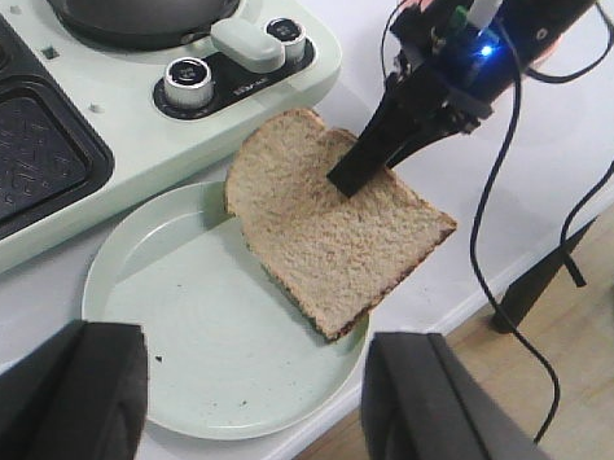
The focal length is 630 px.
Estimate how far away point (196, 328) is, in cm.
41.4
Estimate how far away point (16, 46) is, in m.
0.472
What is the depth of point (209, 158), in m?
0.455
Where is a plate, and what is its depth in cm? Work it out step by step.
Pixel: (241, 369)
Edges: (112, 232), (307, 415)
Size in pixels = sqrt((307 - 112)**2 + (415 - 232)**2) = 267 px
Physical size ~ 17.6 cm
Depth = focal length * physical size / size in pixels = 630 * 17.6 / 267 = 41.5 cm
